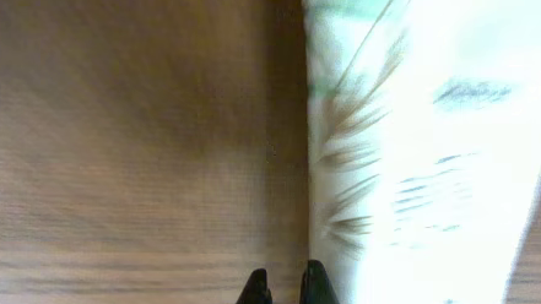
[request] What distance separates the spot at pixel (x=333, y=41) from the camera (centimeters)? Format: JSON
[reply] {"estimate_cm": 9.0}
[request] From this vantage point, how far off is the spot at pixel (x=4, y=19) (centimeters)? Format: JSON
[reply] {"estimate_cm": 8.4}
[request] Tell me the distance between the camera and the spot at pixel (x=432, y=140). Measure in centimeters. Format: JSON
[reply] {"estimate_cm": 10.5}
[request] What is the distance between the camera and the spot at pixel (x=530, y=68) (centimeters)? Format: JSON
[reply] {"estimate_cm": 9.9}
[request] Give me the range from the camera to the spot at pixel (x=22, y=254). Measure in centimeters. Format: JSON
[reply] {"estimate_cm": 11.2}
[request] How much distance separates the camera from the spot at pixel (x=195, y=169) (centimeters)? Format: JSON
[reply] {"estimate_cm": 10.5}
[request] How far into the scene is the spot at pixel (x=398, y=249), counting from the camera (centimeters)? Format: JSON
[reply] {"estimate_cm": 12.1}
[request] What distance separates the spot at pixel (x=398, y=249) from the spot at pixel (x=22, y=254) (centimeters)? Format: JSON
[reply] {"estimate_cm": 10.9}
